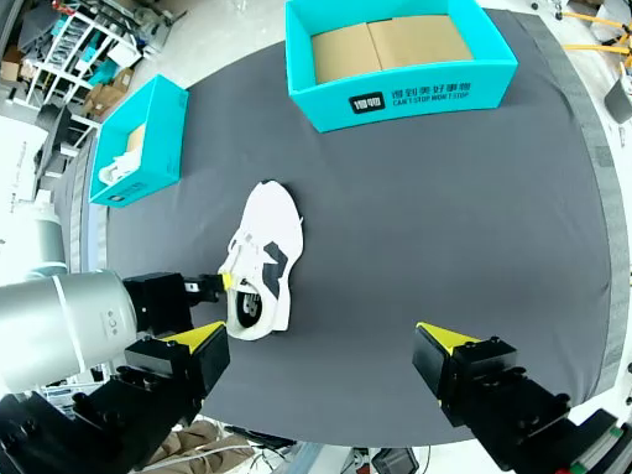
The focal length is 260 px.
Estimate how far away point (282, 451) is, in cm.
77.1
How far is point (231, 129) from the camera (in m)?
0.563
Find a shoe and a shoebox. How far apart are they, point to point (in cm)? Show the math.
Shoe: at (266, 246), depth ≈ 43.2 cm
Shoebox: at (392, 46), depth ≈ 44.9 cm
Gap in the image plane ≈ 49.9 cm
Depth gap = 44.9 − 43.2 = 1.7 cm
Straight-line distance = √(gap in the image plane² + depth gap²) = √(49.9² + 1.7²) = 49.9 cm
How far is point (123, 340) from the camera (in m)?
0.184
